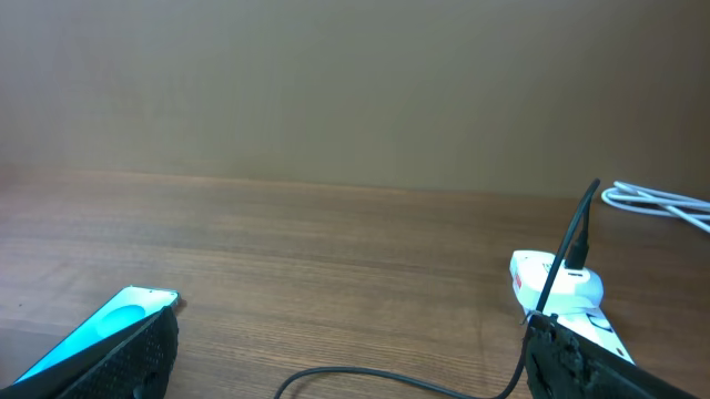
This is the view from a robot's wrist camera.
camera depth of the spot at (646, 90) ... 20.4 inches
measured distance the spot at (543, 60) to the spot at (701, 197) ... 13.9 inches
the spot at (543, 60) depth value ... 20.5 inches
3D distance between the spot at (653, 59) and the spot at (612, 135) ... 4.4 inches
measured distance the spot at (387, 81) to the spot at (460, 211) ... 9.2 inches
the spot at (612, 135) range from camera ... 21.7 inches
